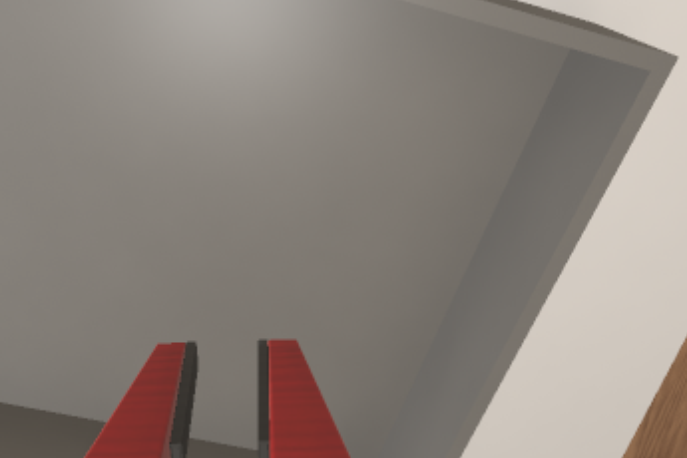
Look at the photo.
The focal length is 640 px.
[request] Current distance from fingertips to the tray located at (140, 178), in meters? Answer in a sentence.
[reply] The tray located at (140, 178) lies roughly 0.113 meters from the fingertips.
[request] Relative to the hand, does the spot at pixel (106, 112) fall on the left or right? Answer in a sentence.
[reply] The spot at pixel (106, 112) lies to the gripper's left.
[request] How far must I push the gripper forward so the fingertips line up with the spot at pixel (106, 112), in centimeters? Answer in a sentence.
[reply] The axial distance from the jaws to the spot at pixel (106, 112) is 10.7 centimeters.
